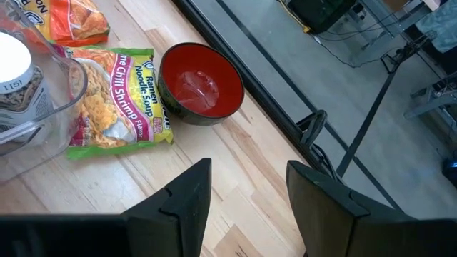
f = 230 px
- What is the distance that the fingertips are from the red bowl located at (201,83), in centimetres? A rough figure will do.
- 24 cm
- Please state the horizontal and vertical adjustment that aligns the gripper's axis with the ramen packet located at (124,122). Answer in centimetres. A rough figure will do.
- 13 cm left and 3 cm down
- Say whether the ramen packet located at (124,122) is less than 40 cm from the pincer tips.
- Yep
